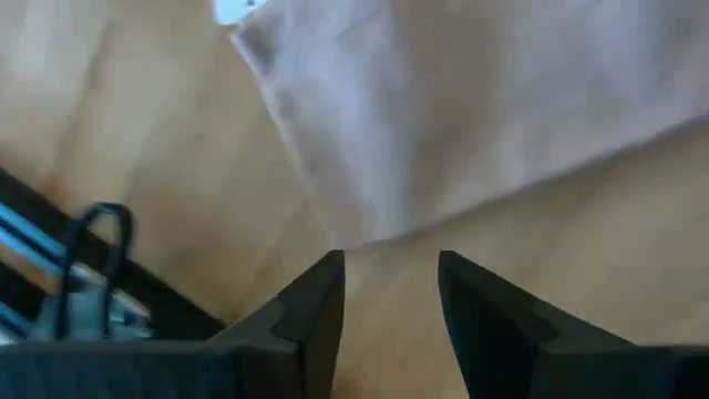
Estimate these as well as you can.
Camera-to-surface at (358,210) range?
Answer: 17 centimeters.
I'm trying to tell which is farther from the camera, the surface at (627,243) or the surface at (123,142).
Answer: The surface at (123,142).
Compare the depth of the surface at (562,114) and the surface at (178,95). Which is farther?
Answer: The surface at (178,95).
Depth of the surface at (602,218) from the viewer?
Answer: 16 centimeters.
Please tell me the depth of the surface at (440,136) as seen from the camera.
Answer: 16 centimeters.
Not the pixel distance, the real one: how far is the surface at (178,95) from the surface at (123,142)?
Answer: 4 centimeters.
